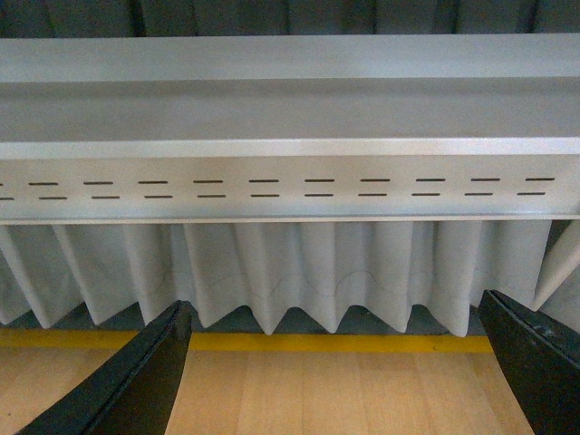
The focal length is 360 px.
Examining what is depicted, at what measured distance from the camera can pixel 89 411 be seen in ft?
0.200

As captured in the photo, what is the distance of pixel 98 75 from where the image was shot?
48.8cm

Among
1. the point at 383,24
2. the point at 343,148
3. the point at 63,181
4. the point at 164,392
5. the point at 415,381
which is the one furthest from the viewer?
the point at 415,381

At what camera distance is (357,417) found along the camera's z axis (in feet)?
2.167

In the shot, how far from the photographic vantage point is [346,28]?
51.7 centimetres

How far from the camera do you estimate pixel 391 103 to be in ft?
1.627

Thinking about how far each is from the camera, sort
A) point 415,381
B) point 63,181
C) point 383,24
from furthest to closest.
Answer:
point 415,381
point 63,181
point 383,24

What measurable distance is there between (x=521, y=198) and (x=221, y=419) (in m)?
0.686

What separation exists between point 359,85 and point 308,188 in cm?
20.1

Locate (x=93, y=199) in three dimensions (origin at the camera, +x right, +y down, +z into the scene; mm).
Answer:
(-364, -41, 664)

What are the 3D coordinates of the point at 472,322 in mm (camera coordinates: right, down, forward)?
(390, 215, 767)

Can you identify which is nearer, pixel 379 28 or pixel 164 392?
pixel 164 392

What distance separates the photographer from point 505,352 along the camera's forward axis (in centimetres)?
8.9

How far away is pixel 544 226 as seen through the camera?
0.676 m

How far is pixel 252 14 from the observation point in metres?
0.512

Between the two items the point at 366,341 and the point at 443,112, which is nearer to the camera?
the point at 443,112

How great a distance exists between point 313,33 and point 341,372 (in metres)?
0.625

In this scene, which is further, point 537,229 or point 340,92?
point 537,229

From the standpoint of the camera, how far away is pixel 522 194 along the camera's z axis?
25.95 inches

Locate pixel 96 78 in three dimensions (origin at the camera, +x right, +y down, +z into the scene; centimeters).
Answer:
(-26.4, -19.6, 48.8)

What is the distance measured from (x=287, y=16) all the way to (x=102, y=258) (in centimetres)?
57.2

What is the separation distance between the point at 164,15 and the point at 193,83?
12.6cm

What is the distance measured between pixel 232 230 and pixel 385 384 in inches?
17.16
